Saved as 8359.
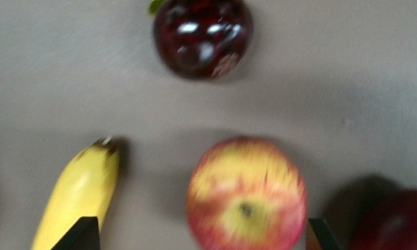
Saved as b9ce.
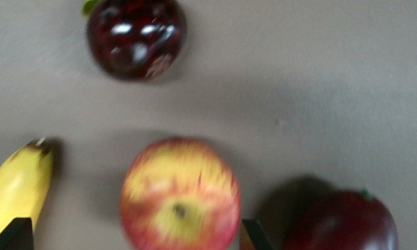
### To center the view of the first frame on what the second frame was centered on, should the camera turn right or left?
right

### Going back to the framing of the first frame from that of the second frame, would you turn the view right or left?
left

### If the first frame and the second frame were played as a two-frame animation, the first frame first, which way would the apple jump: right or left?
left

